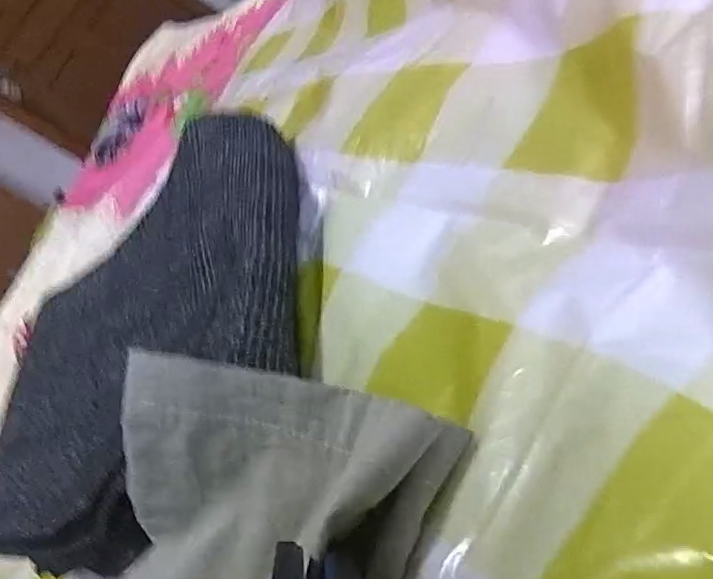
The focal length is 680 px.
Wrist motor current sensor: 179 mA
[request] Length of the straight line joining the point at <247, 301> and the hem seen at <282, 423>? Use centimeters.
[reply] 10.6 cm
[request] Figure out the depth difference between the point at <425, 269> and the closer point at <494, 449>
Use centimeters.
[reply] 7.4 cm
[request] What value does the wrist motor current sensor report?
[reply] 179 mA
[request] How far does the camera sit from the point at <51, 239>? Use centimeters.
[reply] 96.2 cm
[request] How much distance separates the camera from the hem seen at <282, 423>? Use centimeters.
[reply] 16.9 cm
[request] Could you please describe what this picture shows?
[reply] The picture shows a dark grey ribbed fabric item and a lighter grey cloth with a stitched edge lying on a glossy, patterned covering, with a colourful fabric nearby.
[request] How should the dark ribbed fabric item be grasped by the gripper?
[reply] Gently pinch a fold of fabric.
